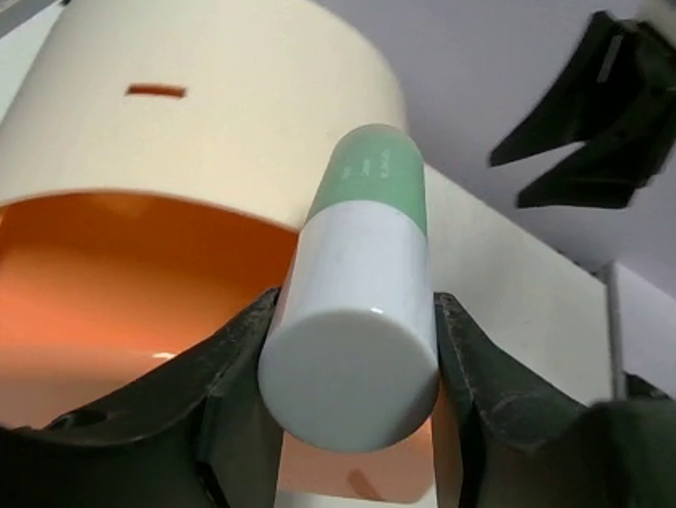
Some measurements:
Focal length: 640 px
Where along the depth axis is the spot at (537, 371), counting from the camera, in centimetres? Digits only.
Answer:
65.2
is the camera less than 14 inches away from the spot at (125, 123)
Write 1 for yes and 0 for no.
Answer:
1
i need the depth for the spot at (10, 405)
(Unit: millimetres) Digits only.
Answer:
200
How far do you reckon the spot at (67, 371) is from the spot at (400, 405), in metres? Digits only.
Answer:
0.116
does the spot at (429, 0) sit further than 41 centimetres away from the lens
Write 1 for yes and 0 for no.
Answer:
1
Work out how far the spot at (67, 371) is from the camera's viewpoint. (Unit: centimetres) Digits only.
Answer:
18.6
